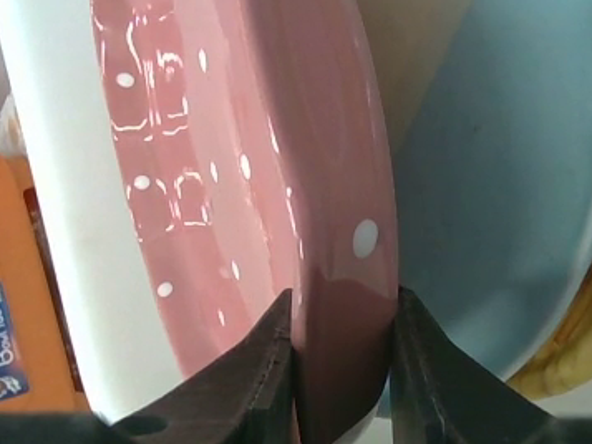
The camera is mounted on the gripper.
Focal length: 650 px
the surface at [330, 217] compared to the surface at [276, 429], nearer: the surface at [276, 429]
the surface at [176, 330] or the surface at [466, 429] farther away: the surface at [176, 330]
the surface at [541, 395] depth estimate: 17 cm
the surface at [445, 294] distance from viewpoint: 16 cm
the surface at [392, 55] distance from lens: 16 cm
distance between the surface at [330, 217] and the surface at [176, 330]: 14 cm
